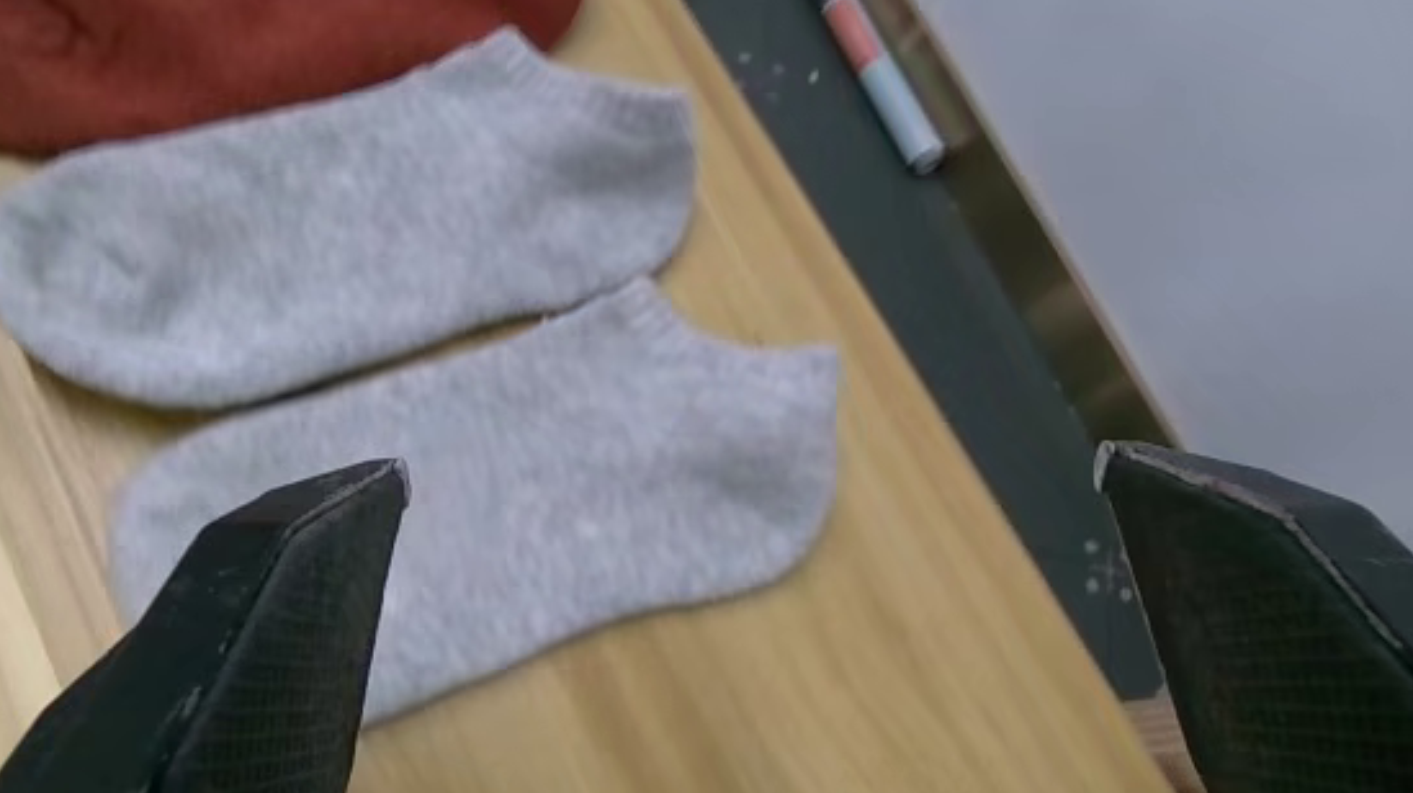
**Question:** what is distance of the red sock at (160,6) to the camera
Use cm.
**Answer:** About 26.1 cm from the camera.

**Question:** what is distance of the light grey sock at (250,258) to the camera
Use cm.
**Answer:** About 23.5 cm from the camera.

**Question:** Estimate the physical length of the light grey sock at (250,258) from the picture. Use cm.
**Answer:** It measures roughly 17.2 cm.

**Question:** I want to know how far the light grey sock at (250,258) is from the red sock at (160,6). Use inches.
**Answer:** The distance is about 3.2 in.

